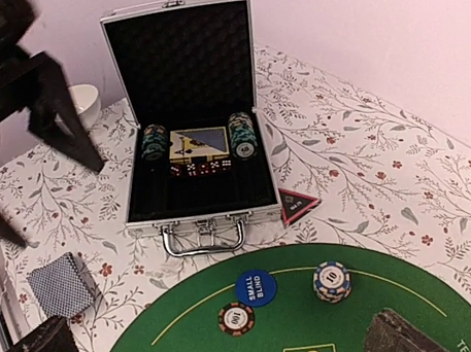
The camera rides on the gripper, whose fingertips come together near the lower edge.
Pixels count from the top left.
### Tell me how far the end effector's fingertips are from the blue small-blind disc at (257,285).
12.3 in

